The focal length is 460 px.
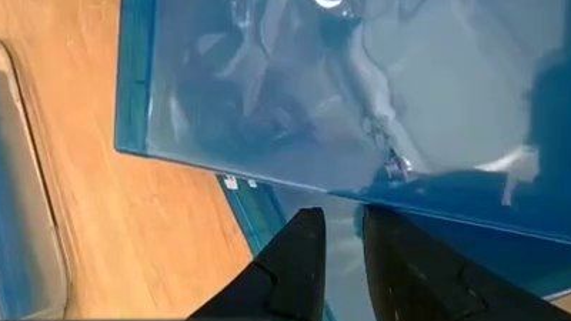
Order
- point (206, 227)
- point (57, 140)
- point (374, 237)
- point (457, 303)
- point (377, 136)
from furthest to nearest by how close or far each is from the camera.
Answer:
point (57, 140)
point (206, 227)
point (377, 136)
point (374, 237)
point (457, 303)

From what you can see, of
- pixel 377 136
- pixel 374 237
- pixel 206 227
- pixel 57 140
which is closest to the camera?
pixel 374 237

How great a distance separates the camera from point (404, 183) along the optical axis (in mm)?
110

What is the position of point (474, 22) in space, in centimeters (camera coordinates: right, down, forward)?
(4.3, -3.1, 10.1)

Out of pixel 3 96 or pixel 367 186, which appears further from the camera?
pixel 3 96

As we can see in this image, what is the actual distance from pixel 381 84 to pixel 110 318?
6.30 inches

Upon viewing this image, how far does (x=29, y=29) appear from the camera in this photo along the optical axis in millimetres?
219

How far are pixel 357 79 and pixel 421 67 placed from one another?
0.016 metres

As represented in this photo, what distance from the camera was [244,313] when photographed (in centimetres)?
6.1

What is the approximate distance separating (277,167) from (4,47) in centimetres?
18.2

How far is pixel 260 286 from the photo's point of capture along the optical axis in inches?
2.68

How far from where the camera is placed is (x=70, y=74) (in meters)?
0.203

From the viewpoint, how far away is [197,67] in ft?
0.460

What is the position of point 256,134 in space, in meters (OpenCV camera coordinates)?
(-0.008, -0.007, 0.131)

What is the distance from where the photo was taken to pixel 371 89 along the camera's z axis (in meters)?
0.114

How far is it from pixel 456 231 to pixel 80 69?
0.167m

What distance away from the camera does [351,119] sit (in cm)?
11.7

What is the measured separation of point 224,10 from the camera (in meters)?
0.135

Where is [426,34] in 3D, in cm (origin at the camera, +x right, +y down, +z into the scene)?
(3.3, -3.0, 10.7)

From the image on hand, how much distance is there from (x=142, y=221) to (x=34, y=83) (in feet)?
0.307

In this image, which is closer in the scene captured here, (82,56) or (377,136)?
(377,136)

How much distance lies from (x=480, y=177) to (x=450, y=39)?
0.106 ft

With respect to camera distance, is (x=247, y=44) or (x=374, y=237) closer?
(x=374, y=237)
